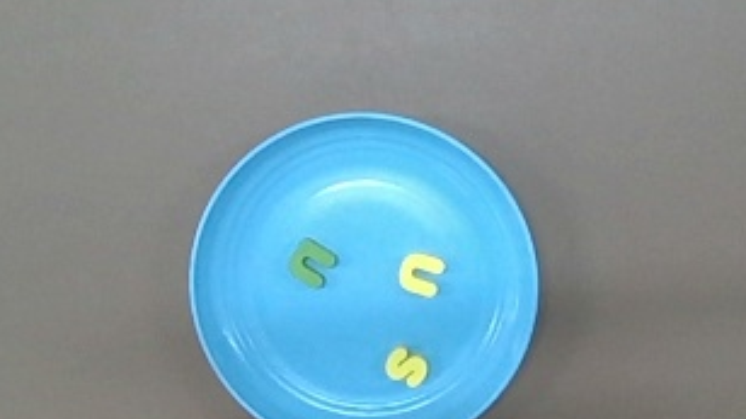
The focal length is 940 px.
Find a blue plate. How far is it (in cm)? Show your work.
Pixel: (362, 250)
Edges: (190, 284), (536, 284)
Apparent size = 536 − 190 = 346 px
Physical size ≈ 19.6 cm
Distance = focal length × physical size ÷ apparent size = 940 × 19.6 ÷ 346 = 53.2 cm
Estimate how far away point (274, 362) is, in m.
0.556
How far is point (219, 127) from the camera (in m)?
0.546
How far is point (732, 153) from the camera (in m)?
0.535
